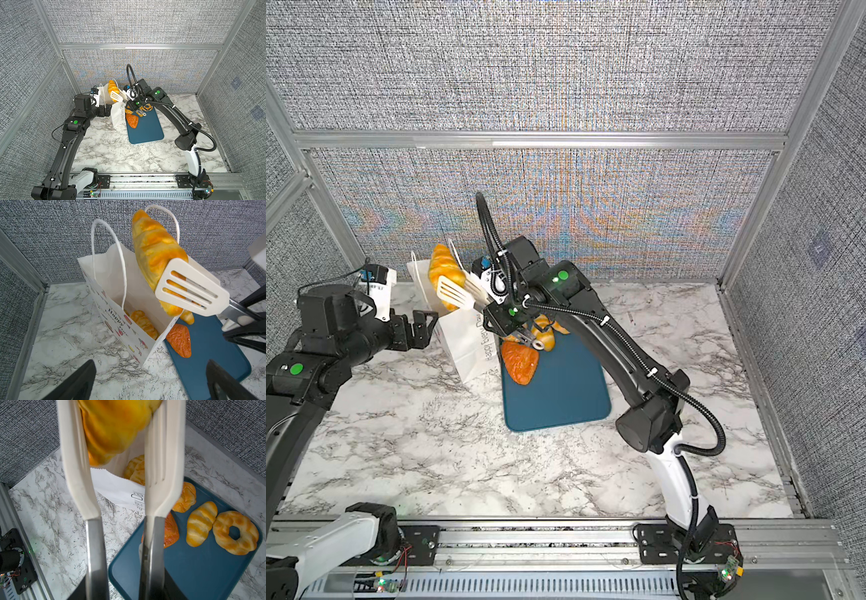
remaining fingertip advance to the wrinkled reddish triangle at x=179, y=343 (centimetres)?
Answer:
The approach depth from the fingertips to the wrinkled reddish triangle at x=179, y=343 is about 22.3 cm.
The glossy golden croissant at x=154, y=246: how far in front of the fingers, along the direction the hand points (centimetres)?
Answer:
In the pointing direction, the distance still to close between the jaws and the glossy golden croissant at x=154, y=246 is 8.4 cm.
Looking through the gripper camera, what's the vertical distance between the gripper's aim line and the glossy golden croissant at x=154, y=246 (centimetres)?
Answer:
From the hand camera's perspective, the glossy golden croissant at x=154, y=246 is offset from the gripper centerline by 8.2 cm up.
